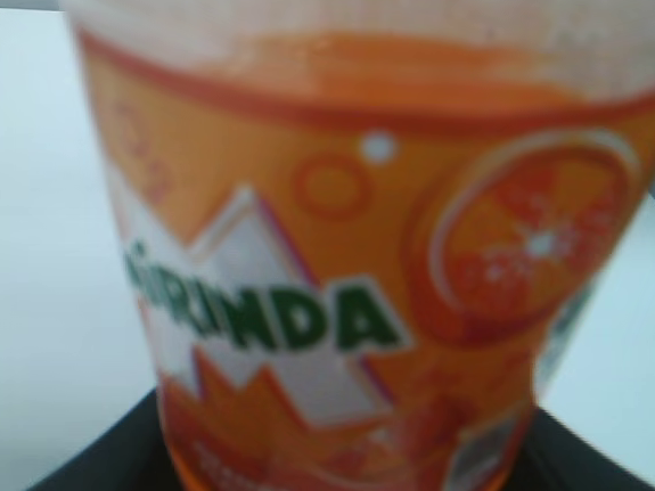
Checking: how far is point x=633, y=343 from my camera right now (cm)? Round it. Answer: 23
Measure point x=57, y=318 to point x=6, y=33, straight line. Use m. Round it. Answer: 0.31
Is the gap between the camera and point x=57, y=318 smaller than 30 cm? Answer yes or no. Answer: Yes.
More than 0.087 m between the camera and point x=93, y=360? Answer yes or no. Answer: Yes.
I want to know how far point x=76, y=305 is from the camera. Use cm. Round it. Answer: 23
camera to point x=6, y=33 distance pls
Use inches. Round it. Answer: 17
